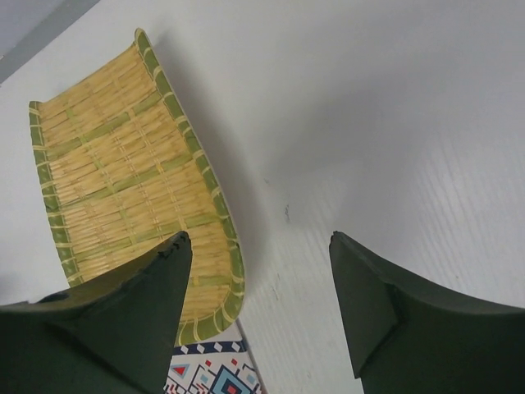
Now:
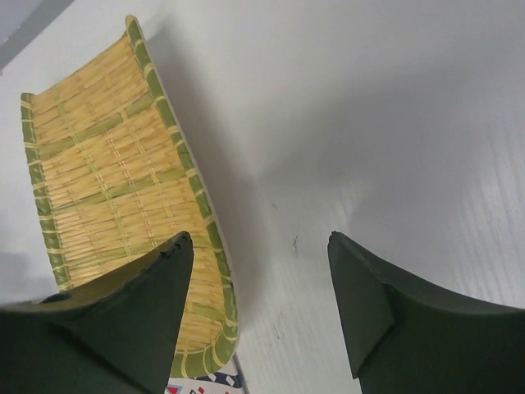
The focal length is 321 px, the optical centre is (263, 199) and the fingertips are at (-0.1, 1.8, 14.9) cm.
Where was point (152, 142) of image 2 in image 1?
[159, 135]
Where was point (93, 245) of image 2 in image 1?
[99, 237]
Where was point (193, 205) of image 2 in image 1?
[198, 185]
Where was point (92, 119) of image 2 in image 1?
[100, 120]
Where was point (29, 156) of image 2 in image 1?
[38, 158]
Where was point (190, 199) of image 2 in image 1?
[195, 180]
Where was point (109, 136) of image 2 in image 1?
[116, 134]
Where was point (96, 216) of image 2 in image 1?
[102, 210]
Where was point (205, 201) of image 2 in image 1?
[212, 176]
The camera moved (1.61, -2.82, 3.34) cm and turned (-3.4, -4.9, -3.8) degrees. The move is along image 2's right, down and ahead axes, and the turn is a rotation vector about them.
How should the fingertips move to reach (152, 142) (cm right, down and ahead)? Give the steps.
In image 1: (159, 135)
Lens distortion: small
With the camera's turn undone = (159, 135) rotated by (3.4, 4.9, 3.8) degrees = (192, 111)
Shift in x = 192 - 152 = 40 px
Pixels from centre = 192 - 263 = -71 px
Depth = (focal length * move right - pixels from centre * move ahead) / shift = (321 * 1.61 - (-71) * 3.34) / 40 = (516.81 - (-237.14)) / 40 = 753.95 / 40 = 18.8 cm
Right of the camera = (x - centre x) * depth / focal length = (152 - 263) * 18.8 / 321 = -6.5 cm
Down from the camera = (y - centre y) * depth / focal length = (142 - 199) * 18.8 / 321 = -3.3 cm
Offset = (right, down, depth) - fingertips = (-6.5, -3.3, 18.8) - (-0.1, 1.8, 14.9) = (-6.4, -5.1, 3.9) cm
Between the fingers? no
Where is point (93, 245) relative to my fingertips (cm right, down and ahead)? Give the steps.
In image 1: (99, 237)
Lens distortion: small
With the camera's turn undone = (99, 237) rotated by (3.4, 4.9, 3.8) degrees = (131, 207)
Shift in x = 131 - 93 = 38 px
Pixels from centre = 131 - 263 = -132 px
Depth = (focal length * move right - pixels from centre * move ahead) / shift = (321 * 1.61 - (-132) * 3.34) / 38 = (516.81 - (-440.88)) / 38 = 957.69 / 38 = 25.2 cm
Right of the camera ~ -13.6 cm
Down from the camera ~ 3.6 cm
Offset = (right, down, depth) - fingertips = (-13.6, 3.6, 25.2) - (-0.1, 1.8, 14.9) = (-13.5, 1.8, 10.3) cm
Between the fingers? no
